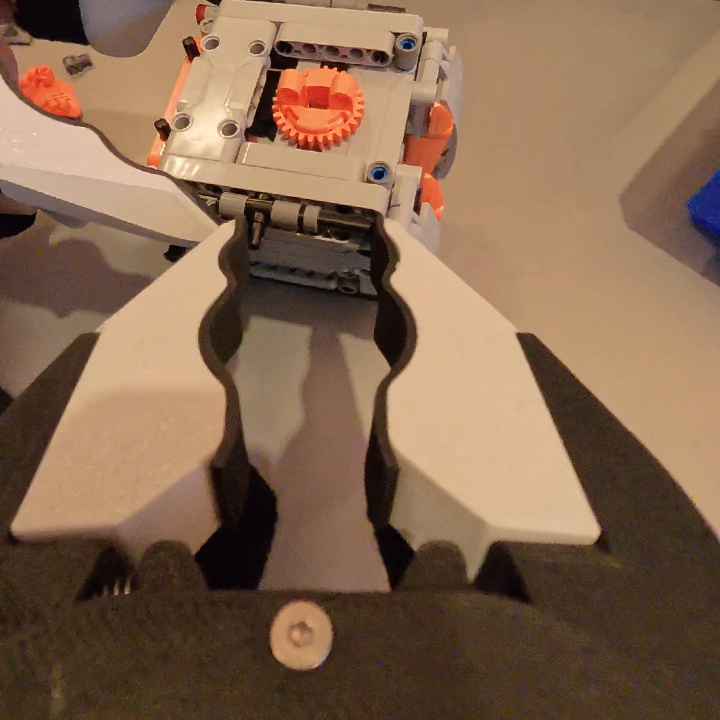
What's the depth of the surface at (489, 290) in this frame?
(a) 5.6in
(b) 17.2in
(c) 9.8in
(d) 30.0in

c

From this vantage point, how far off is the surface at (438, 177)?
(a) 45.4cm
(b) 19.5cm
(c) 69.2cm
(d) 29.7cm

b

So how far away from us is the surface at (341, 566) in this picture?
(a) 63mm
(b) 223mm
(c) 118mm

b

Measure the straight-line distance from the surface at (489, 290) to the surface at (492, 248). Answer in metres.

0.022m

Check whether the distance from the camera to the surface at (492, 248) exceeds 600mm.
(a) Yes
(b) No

b

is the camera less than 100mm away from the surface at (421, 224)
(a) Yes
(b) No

b

